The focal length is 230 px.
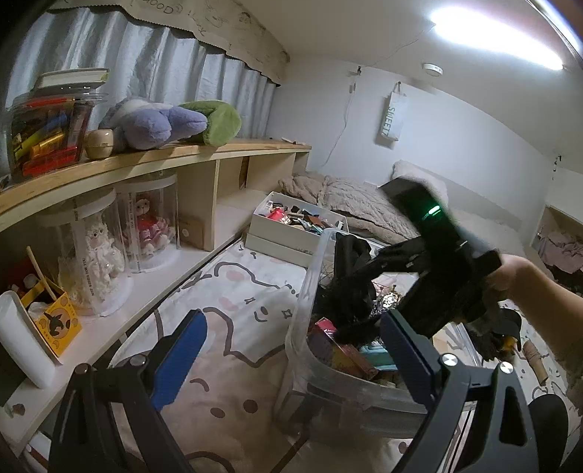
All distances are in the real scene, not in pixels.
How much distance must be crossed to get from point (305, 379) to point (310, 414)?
126 mm

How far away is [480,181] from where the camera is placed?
3.668 feet

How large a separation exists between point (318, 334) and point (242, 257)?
1.451 ft

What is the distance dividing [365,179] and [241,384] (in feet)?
4.459

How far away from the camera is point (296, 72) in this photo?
122.1 centimetres

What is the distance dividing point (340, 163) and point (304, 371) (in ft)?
4.574

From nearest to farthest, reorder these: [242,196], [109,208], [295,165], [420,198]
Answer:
[420,198]
[109,208]
[242,196]
[295,165]

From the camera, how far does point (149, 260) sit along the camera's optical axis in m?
0.460

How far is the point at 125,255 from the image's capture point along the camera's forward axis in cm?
39.4

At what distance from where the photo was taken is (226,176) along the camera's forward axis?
1021 mm

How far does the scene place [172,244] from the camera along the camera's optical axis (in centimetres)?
53.8

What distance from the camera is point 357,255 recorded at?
405 mm

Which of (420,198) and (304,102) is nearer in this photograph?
(420,198)

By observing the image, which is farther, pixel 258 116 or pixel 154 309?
pixel 258 116

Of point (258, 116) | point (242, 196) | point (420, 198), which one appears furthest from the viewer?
point (258, 116)

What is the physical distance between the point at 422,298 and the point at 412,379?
9.8cm

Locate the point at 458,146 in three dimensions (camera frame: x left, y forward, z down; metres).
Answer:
(-1.070, 1.097, -0.596)

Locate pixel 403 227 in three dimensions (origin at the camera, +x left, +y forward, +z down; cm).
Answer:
(-54.0, 101.1, -4.9)

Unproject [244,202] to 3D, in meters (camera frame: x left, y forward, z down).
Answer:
(0.208, 0.991, -0.152)

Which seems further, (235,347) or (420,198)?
(235,347)

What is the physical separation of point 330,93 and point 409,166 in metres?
0.672

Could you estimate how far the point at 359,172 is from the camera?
4.518 feet

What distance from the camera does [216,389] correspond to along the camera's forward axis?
27.6 centimetres
